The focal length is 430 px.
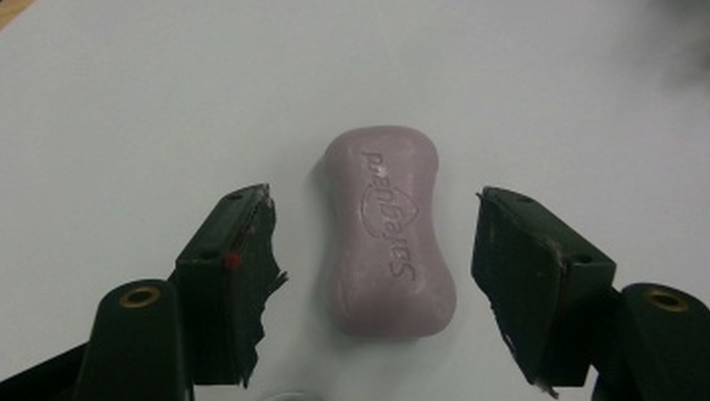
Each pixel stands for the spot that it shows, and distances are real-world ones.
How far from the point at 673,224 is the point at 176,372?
8.62 inches

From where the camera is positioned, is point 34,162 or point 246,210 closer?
point 246,210

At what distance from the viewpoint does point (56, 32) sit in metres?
0.27

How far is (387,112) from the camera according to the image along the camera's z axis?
22.8 centimetres

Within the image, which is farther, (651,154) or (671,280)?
(651,154)

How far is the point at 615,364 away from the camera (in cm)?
7.0

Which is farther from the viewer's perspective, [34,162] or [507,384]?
[34,162]

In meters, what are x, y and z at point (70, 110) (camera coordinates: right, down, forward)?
(-0.163, -0.051, 0.239)

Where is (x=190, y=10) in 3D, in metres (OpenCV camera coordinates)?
(-0.103, -0.118, 0.266)

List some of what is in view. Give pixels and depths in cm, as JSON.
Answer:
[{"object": "soap", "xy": [389, 236], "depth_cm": 16.7}]

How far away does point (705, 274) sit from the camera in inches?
7.44

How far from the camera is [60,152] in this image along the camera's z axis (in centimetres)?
22.8

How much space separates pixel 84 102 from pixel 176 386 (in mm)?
244

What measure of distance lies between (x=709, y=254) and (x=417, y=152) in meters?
0.13

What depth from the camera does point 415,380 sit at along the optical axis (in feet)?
0.58

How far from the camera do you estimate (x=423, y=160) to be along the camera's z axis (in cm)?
18.6

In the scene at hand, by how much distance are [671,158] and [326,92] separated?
6.77 inches

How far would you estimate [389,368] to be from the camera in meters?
0.18
